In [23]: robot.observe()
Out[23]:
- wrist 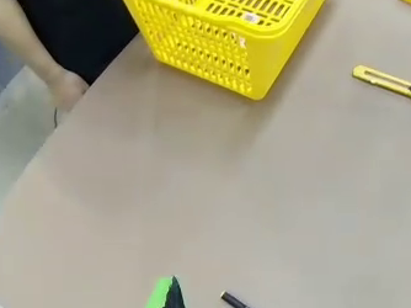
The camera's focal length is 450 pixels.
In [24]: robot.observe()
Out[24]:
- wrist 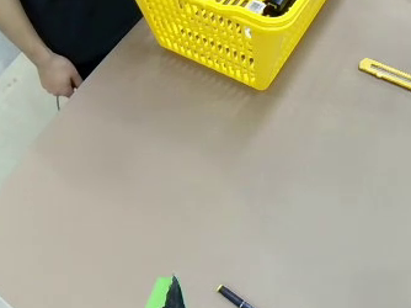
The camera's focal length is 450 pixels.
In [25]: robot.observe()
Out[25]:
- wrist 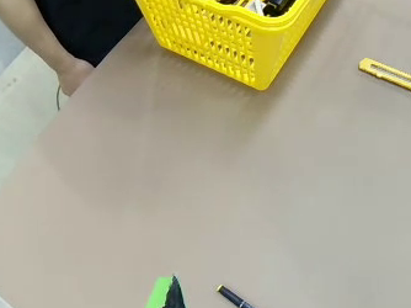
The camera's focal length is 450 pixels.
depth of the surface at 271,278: 52 cm
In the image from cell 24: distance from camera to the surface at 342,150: 58 cm
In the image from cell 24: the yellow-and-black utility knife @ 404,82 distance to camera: 61 cm
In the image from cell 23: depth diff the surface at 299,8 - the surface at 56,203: -11 cm
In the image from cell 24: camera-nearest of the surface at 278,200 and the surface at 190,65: the surface at 278,200
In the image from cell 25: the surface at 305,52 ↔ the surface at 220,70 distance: 14 cm
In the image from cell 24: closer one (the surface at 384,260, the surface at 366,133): the surface at 384,260
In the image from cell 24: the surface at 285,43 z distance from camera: 54 cm
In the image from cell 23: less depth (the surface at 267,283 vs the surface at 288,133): the surface at 267,283
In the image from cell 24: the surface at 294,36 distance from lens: 59 cm
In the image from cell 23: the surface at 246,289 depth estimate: 52 cm
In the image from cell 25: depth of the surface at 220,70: 63 cm
